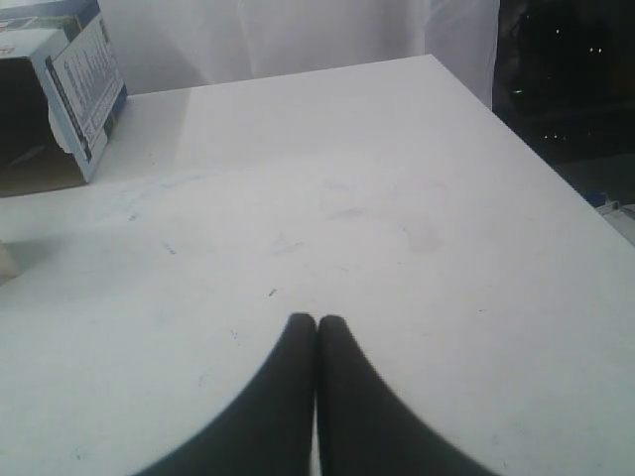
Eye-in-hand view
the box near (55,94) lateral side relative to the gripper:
Left.
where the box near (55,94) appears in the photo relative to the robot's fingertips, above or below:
Above.
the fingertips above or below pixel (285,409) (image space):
Above.
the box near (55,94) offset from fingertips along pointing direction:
355 mm.
